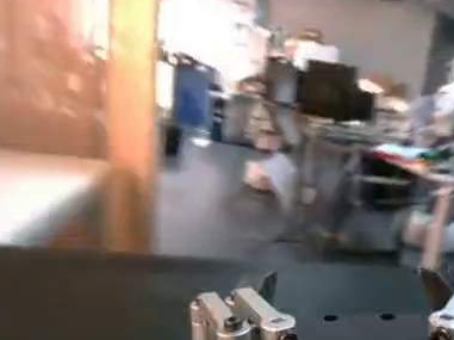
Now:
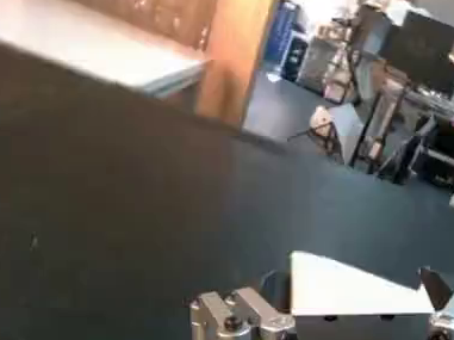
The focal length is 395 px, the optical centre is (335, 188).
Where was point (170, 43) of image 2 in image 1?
[61, 161]
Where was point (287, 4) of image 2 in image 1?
[200, 67]
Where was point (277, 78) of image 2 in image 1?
[205, 141]
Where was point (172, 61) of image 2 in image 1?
[62, 185]
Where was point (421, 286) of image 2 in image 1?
out of view
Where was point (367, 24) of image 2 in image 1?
[275, 76]
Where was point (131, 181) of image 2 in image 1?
out of view
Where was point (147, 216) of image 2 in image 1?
out of view
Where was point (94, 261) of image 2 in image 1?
out of view
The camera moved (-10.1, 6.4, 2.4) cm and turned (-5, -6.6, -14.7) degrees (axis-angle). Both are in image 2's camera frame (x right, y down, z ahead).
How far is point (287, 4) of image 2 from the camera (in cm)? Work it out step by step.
In image 1: (200, 67)
Lens distortion: small
With the camera's turn undone = (200, 67) rotated by (5, 6.6, 14.7) degrees = (284, 7)
Disparity in x = 284 - 287 = -3 px, too small to triangulate
Depth ≈ 729.0 cm
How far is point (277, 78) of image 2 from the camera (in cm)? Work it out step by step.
In image 1: (205, 141)
Lens distortion: small
With the camera's turn undone = (205, 141) rotated by (5, 6.6, 14.7) degrees = (272, 82)
Disparity in x = 272 - 277 = -5 px, too small to triangulate
Depth ≈ 662.7 cm
